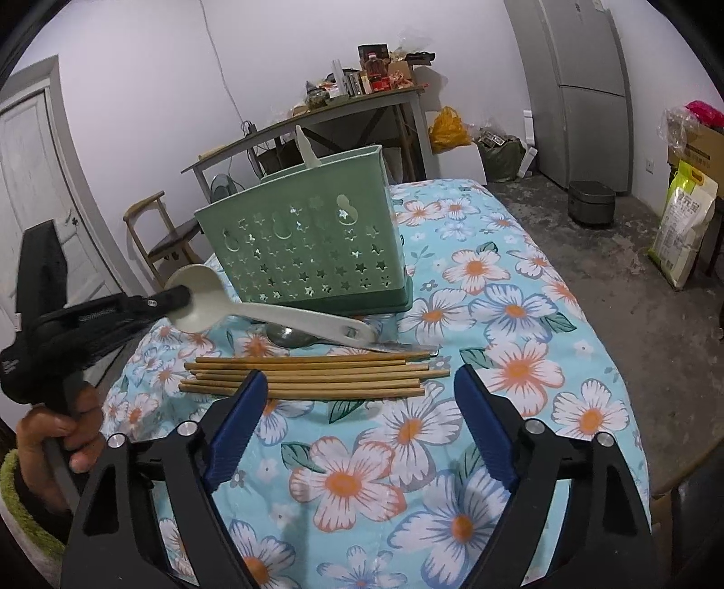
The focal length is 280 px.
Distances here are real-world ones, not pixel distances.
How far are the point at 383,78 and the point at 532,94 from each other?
1.24m

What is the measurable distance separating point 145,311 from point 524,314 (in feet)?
0.98

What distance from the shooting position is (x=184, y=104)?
1474 millimetres

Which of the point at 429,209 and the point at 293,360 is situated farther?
the point at 429,209

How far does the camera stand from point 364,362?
21.3 cm

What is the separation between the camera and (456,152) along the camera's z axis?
60.89 inches

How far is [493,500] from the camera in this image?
0.11 meters

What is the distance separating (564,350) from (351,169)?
0.21 meters

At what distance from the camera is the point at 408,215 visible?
0.37 meters

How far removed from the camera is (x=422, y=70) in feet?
5.13

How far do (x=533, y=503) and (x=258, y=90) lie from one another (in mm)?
2834

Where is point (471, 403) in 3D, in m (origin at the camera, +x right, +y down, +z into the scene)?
(0.041, 0.038, 0.091)

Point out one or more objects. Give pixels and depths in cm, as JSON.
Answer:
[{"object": "wooden chair", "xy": [172, 241], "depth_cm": 124.9}, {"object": "holder", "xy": [303, 258], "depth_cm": 24.1}, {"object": "metal spoon", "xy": [289, 338], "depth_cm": 25.2}, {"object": "blue floral cloth", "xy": [475, 317], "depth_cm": 21.8}, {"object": "white utensil", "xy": [307, 150], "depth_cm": 19.4}, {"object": "cluttered side table", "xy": [316, 113], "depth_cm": 89.1}]

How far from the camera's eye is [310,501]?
5.34 inches

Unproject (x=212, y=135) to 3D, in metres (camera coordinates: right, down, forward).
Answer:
(-1.242, -1.386, 1.824)

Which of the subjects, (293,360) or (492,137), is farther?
(492,137)

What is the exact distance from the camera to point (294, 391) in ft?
0.67

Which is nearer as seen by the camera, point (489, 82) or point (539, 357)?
point (539, 357)
